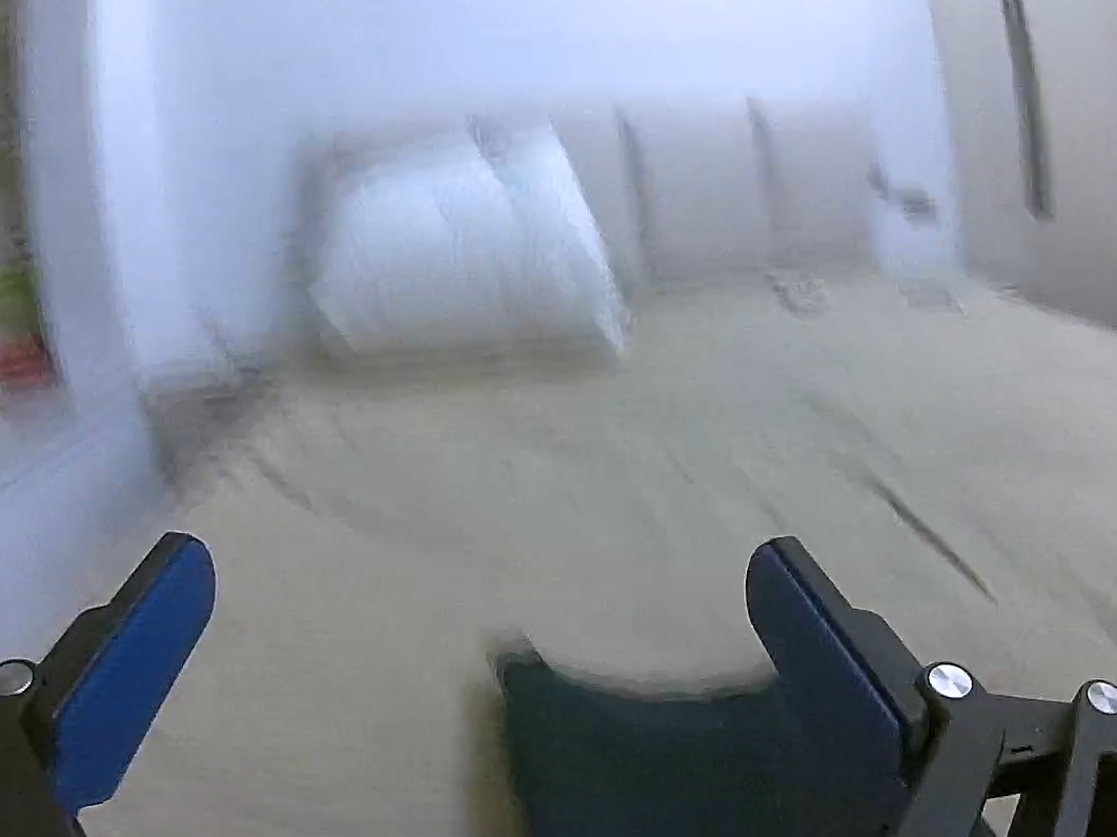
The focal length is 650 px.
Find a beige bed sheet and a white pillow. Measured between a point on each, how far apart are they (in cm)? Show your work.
Beige bed sheet: at (308, 832), depth ~ 27.7 cm
White pillow: at (454, 243), depth ~ 119.3 cm
Gap across the image ~ 47.3 cm
Depth gap = 119.3 - 27.7 = 91.6 cm
Straight-line distance = sqrt(gap across the image**2 + depth gap**2) = sqrt(47.3**2 + 91.6**2) = 103.1 cm
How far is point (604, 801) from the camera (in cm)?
27.5
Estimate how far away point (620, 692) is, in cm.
36.7
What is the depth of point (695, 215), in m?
1.791
